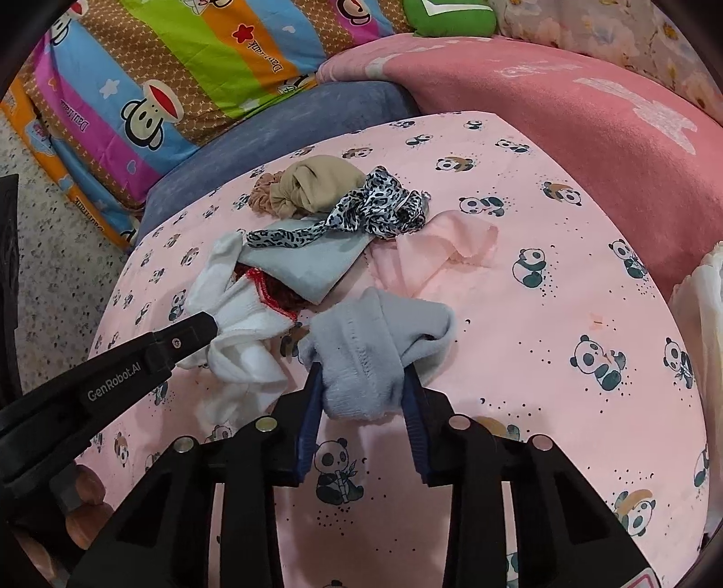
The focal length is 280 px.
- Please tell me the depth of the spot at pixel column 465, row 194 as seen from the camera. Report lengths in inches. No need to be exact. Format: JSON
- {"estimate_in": 8}
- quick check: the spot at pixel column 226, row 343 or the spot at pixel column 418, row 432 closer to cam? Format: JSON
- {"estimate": "spot at pixel column 418, row 432"}
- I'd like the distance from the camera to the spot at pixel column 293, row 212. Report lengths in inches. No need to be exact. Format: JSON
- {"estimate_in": 8}
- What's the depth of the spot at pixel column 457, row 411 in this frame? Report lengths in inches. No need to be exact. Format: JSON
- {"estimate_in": 5}
